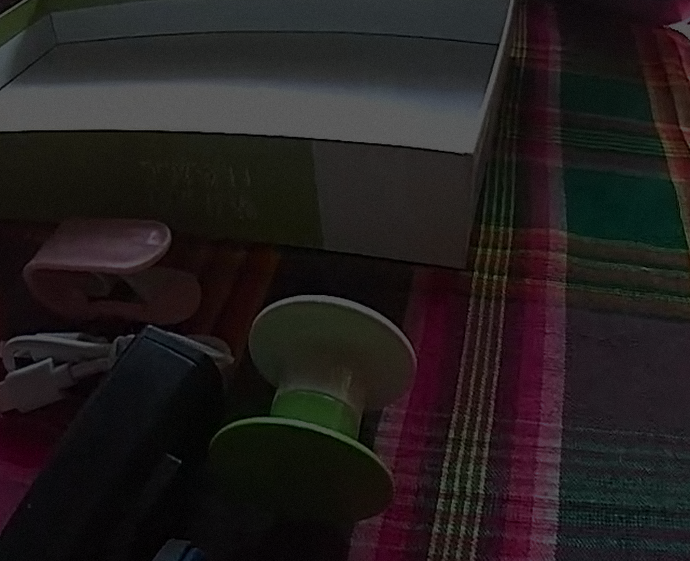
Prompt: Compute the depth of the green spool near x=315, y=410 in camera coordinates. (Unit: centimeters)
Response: ~11.4 cm.

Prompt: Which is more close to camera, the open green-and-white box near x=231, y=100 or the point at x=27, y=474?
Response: The point at x=27, y=474.

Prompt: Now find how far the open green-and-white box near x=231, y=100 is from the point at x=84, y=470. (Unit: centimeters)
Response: ~17.1 cm.

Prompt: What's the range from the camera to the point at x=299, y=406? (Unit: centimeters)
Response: ~11.5 cm.

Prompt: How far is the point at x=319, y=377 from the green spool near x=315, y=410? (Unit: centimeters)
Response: ~0.8 cm.

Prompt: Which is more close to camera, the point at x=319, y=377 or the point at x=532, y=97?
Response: The point at x=319, y=377.

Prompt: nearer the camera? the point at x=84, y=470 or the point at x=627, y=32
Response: The point at x=84, y=470.

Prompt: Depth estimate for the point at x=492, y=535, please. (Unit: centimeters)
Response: ~11.8 cm.

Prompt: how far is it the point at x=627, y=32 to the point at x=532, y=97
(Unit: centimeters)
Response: ~9.8 cm.

